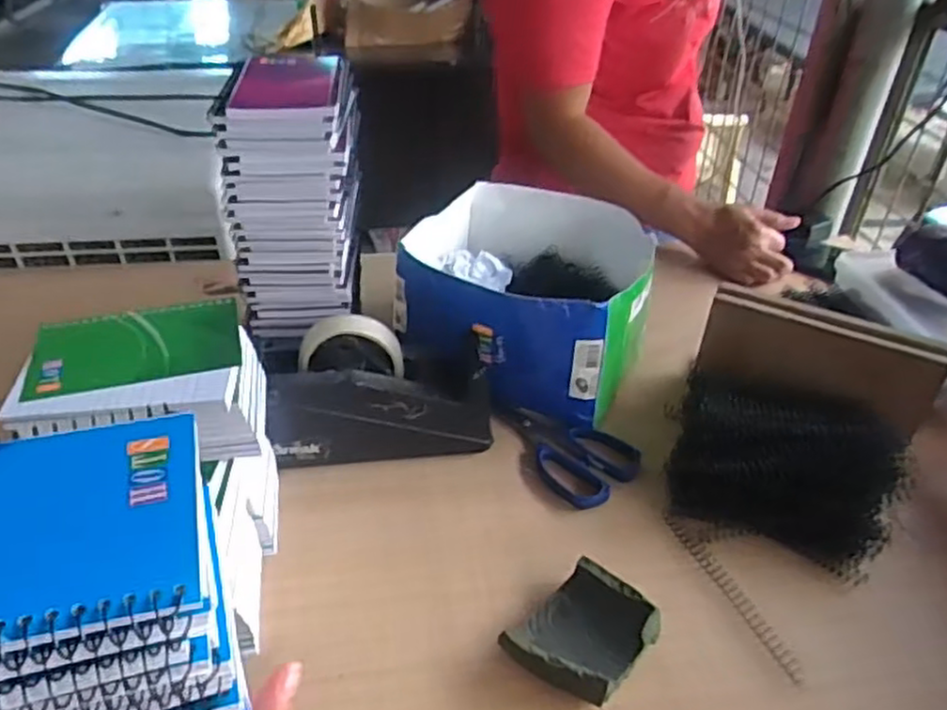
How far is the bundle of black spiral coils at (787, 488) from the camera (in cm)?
55.4
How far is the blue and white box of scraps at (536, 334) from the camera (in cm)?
70.6
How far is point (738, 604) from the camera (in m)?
0.513
